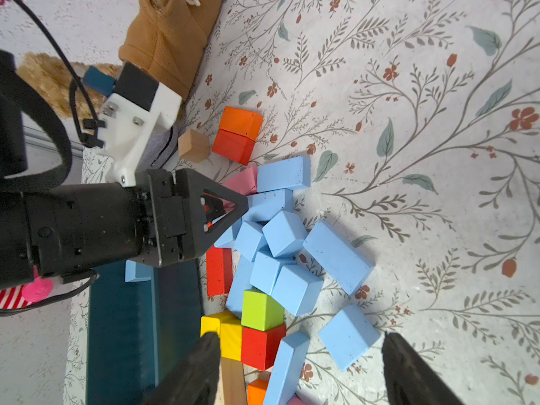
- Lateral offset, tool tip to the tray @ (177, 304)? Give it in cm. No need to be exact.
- 13 centimetres left
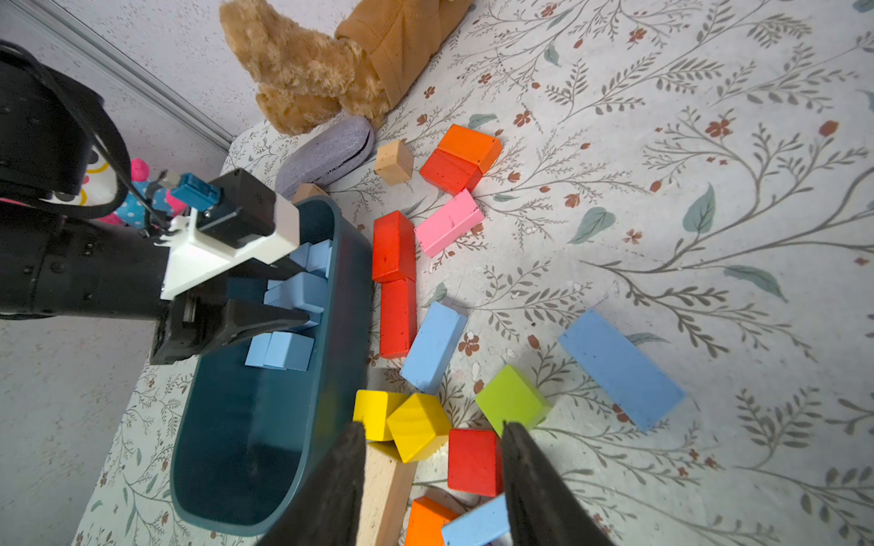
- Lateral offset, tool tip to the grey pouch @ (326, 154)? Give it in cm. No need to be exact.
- 13 centimetres left
